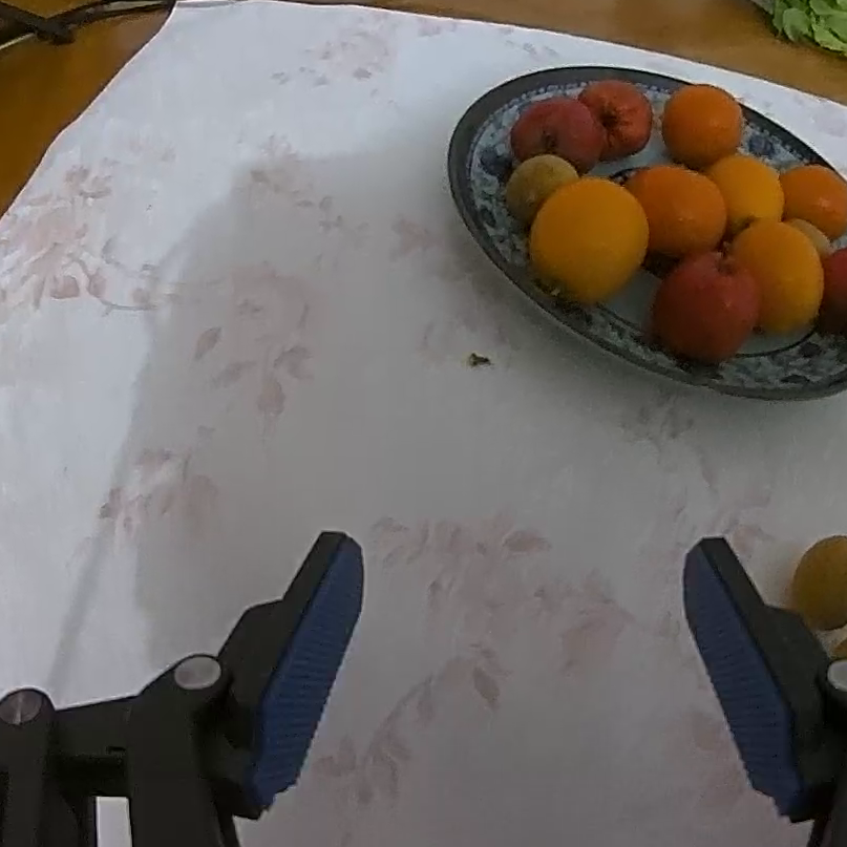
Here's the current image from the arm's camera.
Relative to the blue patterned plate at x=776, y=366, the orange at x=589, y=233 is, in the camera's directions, 6.1 centimeters left, 3.6 centimeters up and 1.9 centimeters back.
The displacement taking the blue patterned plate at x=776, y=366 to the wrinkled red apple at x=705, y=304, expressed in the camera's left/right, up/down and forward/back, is 2.9 centimeters left, 1.6 centimeters up and 2.0 centimeters back.
